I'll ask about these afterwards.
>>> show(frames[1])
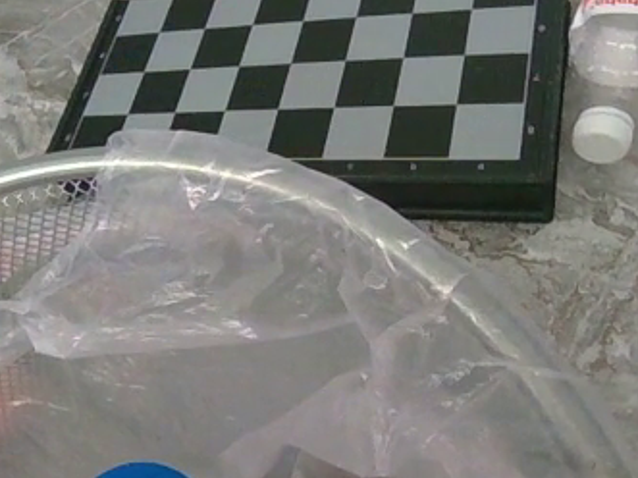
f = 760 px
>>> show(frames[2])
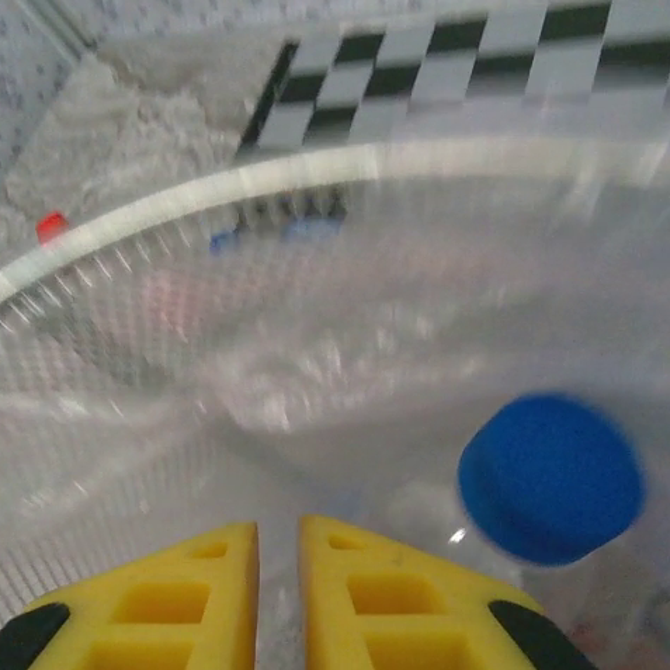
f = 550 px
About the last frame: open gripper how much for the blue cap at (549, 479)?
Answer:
Roughly 3.3 centimetres
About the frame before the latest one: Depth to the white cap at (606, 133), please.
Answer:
Roughly 41.6 centimetres
